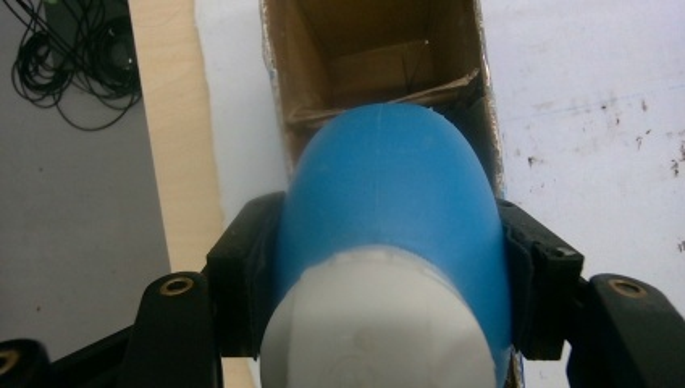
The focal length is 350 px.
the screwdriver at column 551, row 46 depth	Screwdriver not visible.
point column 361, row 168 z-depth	3.3 inches.
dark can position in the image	Dark can not found.
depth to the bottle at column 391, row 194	3.0 inches.
